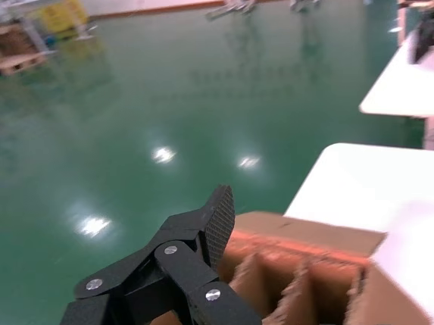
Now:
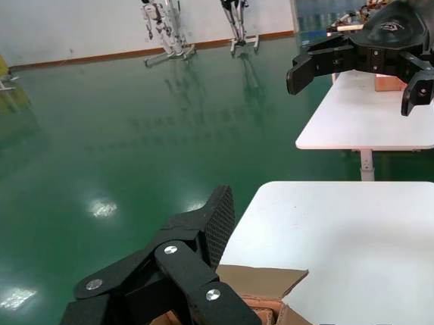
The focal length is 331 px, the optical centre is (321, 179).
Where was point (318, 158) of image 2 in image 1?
[375, 123]
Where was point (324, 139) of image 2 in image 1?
[391, 104]
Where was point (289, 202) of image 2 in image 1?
[354, 166]
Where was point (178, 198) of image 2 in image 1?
[237, 152]
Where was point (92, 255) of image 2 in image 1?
[161, 198]
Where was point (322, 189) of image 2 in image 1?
[387, 155]
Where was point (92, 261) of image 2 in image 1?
[161, 203]
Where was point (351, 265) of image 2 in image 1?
[414, 233]
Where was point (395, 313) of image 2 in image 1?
out of view
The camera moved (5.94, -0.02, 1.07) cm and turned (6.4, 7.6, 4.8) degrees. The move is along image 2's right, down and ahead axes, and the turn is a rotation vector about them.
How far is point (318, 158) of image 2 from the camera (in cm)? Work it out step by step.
Same point in image 1: (375, 123)
Lens distortion: small
With the camera's turn undone = (375, 123) rotated by (-6.4, -7.6, -4.8) degrees = (327, 159)
Shift in x = 327 - 318 = 9 px, too small to triangulate
Depth by eye ≈ 211.8 cm
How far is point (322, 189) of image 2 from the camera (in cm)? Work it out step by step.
Same point in image 1: (387, 155)
Lens distortion: small
With the camera's turn undone = (387, 155) rotated by (-6.4, -7.6, -4.8) degrees = (342, 189)
Shift in x = 342 - 322 = 20 px
Pixels from centre = 342 - 321 = 21 px
Depth = (focal length * move right - pixels from centre * move ahead) / shift = (331 * 5.94 - 21 * 1.07) / 20 = (1966.14 - 22.47) / 20 = 1943.67 / 20 = 97.2 cm
